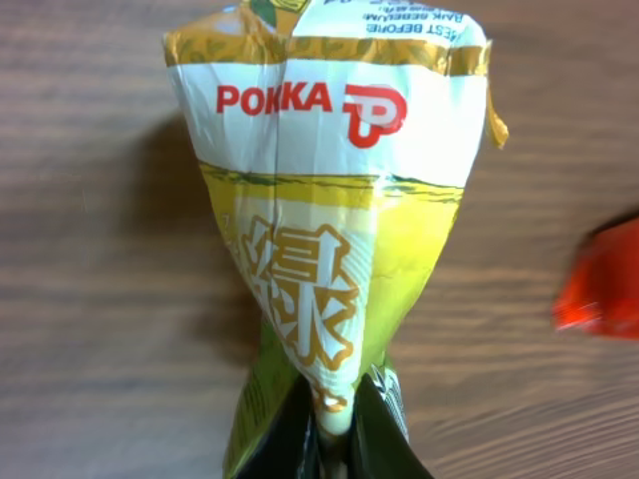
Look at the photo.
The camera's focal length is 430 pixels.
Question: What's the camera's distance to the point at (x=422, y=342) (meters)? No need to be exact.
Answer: Depth: 0.20 meters.

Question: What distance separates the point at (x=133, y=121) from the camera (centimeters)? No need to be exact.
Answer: Around 15 centimeters.

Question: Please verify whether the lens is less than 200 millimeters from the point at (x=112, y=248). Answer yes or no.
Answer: yes

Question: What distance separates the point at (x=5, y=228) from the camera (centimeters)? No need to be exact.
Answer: The camera is 14 centimeters from the point at (x=5, y=228).

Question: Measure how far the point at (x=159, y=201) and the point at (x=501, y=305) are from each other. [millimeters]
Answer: Looks like 168 millimeters.

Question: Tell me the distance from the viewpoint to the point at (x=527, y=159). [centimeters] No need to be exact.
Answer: It's 22 centimeters away.

